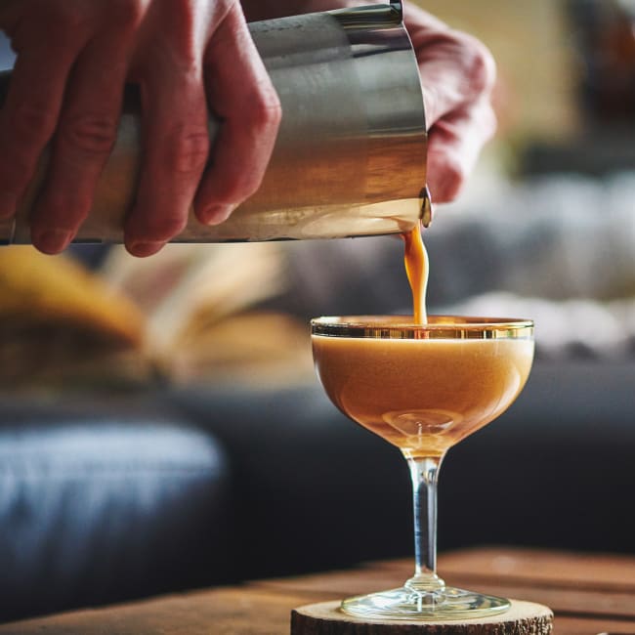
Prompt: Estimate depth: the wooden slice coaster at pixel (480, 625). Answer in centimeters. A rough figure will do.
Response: 82 cm.

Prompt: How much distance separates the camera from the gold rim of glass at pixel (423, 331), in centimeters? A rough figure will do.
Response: 85 cm.

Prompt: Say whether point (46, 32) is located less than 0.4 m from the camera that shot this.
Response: Nope.

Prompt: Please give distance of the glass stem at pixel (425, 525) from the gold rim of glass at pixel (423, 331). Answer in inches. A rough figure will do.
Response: 3 in.

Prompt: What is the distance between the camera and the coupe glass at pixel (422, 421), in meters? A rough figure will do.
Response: 0.88 m.

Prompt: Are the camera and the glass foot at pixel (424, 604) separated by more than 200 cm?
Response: Nope.

